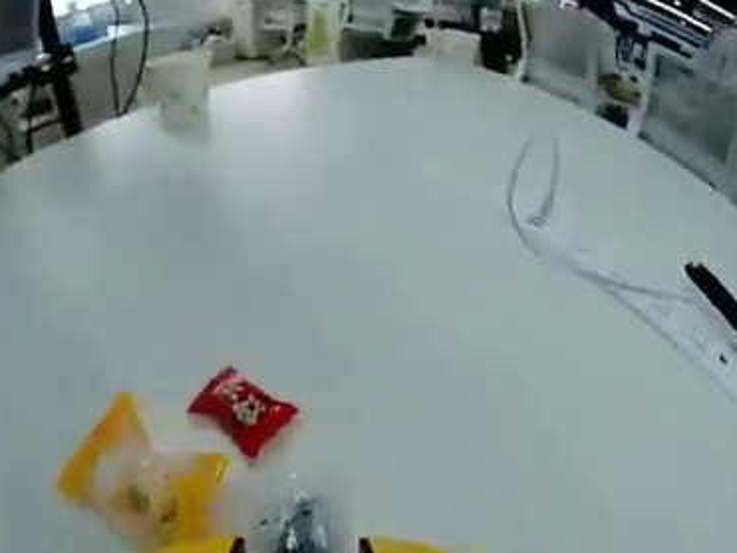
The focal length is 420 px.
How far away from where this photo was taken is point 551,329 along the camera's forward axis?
0.238 m

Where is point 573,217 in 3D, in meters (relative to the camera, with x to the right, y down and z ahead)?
(0.188, -0.059, 0.354)

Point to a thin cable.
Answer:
(549, 203)

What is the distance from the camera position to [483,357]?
0.215 meters

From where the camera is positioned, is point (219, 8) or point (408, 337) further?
point (219, 8)

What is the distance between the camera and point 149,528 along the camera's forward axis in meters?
0.111

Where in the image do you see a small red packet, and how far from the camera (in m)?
[241,410], 0.159 m

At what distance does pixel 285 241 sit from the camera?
10.67 inches

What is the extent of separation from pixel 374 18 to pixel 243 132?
332.7cm

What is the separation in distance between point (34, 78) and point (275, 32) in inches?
167.37

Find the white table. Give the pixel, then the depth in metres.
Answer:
[416,289], 0.249 metres

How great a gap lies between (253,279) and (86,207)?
185mm

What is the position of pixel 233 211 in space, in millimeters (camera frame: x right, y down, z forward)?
(-97, -49, 295)

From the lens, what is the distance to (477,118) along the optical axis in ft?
1.741

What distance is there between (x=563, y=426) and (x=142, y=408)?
0.675 ft

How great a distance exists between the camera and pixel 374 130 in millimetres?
442

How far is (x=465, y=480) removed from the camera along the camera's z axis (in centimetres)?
16.1

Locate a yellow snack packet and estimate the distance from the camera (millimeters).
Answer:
(138,484), 118 millimeters

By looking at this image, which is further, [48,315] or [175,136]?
[175,136]

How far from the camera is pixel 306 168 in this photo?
0.356 m

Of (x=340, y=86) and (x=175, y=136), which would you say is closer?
(x=175, y=136)
